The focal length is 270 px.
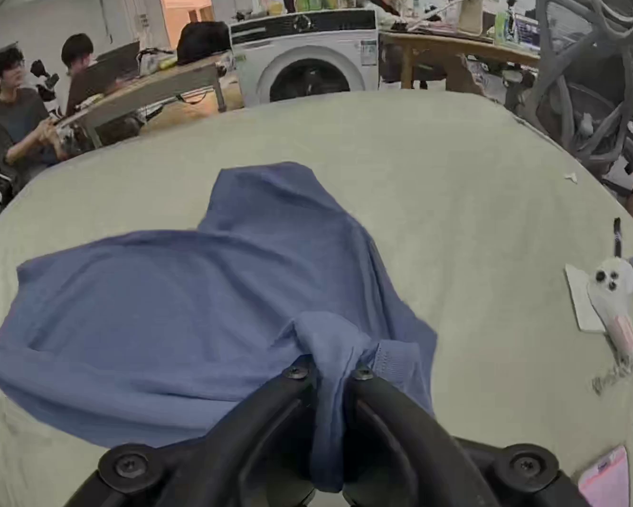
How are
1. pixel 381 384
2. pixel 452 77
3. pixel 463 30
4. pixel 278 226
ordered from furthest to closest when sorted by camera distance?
1. pixel 452 77
2. pixel 463 30
3. pixel 278 226
4. pixel 381 384

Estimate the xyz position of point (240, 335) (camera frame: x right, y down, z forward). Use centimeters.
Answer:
(-7.0, 7.6, 23.6)

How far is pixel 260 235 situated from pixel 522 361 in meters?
0.297

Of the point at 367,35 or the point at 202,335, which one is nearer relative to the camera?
the point at 202,335

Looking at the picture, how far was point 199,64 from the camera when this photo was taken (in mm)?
745

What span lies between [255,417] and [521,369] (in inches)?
9.32

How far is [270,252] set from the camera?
0.281 meters

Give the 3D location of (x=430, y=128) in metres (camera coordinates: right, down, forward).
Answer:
(0.245, -0.267, 0.505)

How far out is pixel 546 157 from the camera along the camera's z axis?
0.408 m

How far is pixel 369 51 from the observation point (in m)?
0.860

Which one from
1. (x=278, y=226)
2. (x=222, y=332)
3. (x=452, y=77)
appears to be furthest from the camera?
(x=452, y=77)

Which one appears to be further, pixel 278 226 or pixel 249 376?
pixel 278 226

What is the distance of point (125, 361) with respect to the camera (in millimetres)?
222

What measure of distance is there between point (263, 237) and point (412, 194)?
210mm

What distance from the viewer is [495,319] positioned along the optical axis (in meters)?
0.217

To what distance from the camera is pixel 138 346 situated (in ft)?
0.768

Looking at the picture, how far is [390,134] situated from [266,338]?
45.2cm

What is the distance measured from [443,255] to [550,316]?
13.9cm

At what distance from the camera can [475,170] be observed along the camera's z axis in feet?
1.257

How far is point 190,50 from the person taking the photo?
771 millimetres

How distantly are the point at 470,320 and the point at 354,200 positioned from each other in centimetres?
21.0

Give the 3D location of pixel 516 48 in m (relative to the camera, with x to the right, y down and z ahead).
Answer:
(0.912, -0.930, 0.758)

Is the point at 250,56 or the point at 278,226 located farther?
the point at 250,56
